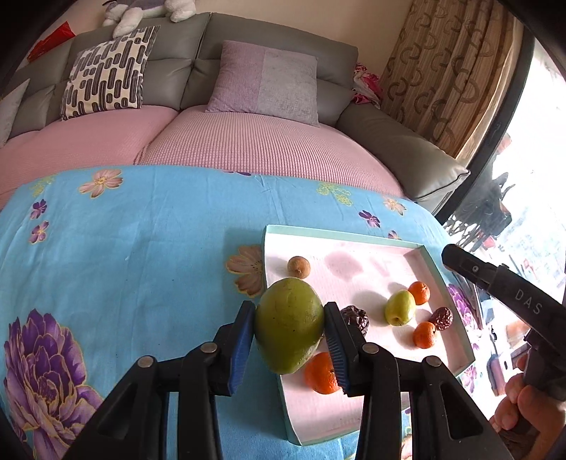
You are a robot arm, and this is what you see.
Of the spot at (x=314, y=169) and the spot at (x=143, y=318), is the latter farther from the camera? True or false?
False.

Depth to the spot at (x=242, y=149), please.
Approximately 42.7cm.

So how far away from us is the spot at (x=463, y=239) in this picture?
The camera is 117.0cm from the spot at (x=463, y=239).

